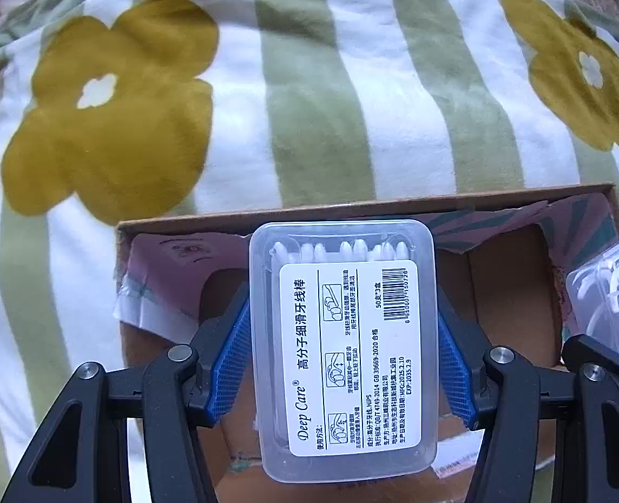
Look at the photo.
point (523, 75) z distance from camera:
253 millimeters
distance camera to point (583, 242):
190 millimeters
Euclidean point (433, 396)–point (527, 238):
203 millimeters
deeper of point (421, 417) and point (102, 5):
point (102, 5)
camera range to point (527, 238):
232 millimeters
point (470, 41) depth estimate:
268 millimeters
